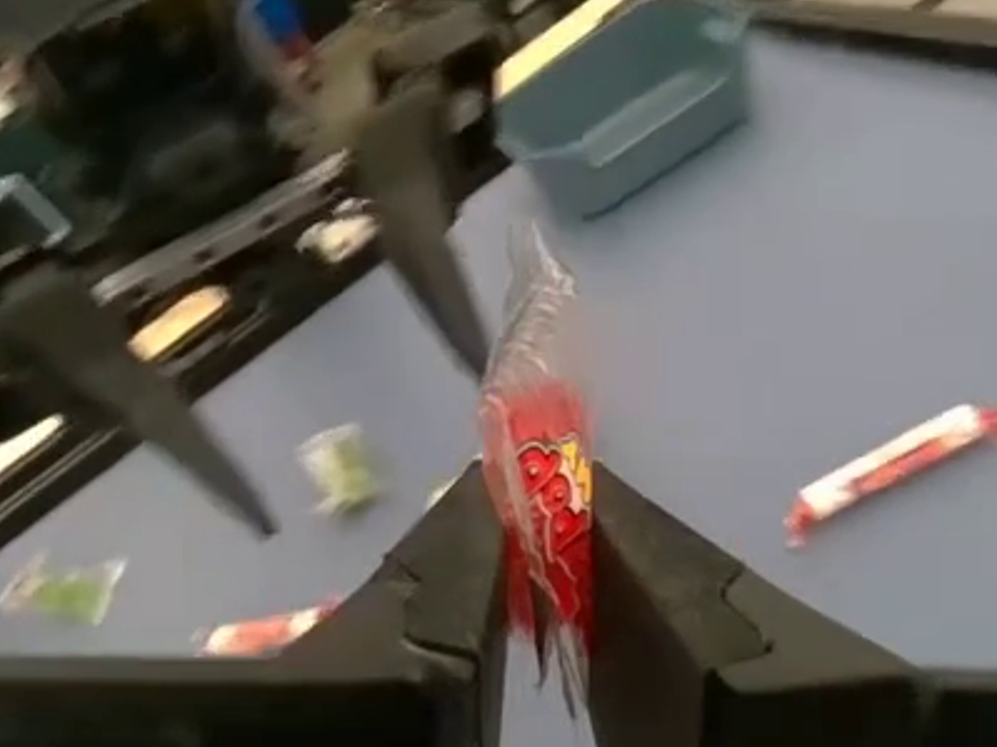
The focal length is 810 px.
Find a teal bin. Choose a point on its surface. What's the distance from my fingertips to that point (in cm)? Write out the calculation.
Where the fingertips would meet: at (546, 488), depth ≈ 10.9 cm
Teal bin: at (630, 101), depth ≈ 54.9 cm
Forward = object depth - fingertip depth = 54.9 - 10.9 = 44.0 cm
Right of the fingertips ≈ 10.0 cm
Down from the fingertips ≈ -18.7 cm
Distance = √(forward² + right² + down²) = √(44.0² + 10.0² + (-18.7)²) = 48.8 cm
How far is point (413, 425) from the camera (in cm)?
43.8
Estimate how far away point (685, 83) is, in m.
0.535
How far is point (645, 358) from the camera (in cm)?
38.8
